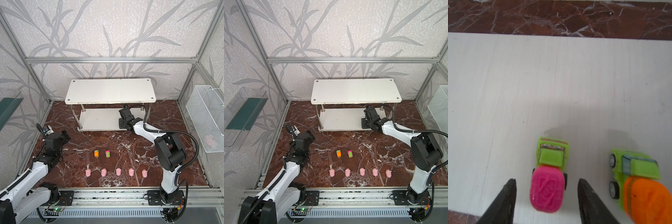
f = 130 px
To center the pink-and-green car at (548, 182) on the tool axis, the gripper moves 0.004m to the right and 0.000m up.
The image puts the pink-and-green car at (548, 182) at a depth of 0.096m.
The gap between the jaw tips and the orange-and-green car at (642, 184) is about 0.069m.
